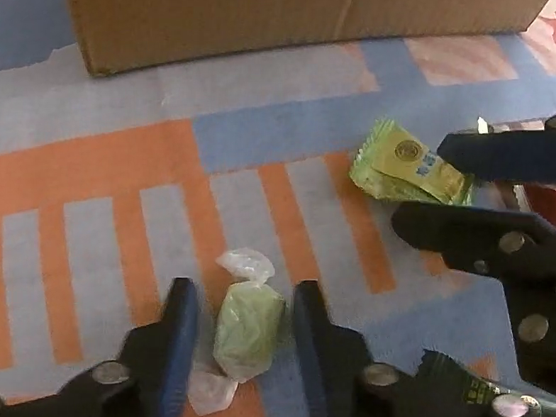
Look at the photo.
Q1. Depth-wise, the green packet at [393, 166] or the pale green candy: which comes first?
A1. The pale green candy sits closer.

Q2. the pale green candy, width
In centimeters, please.
A2. 1.7 centimeters, roughly.

Q3. So how far is the pale green candy at [251, 310] from the green packet at [393, 166]? In centimeters, please.
A3. My estimate is 6.7 centimeters.

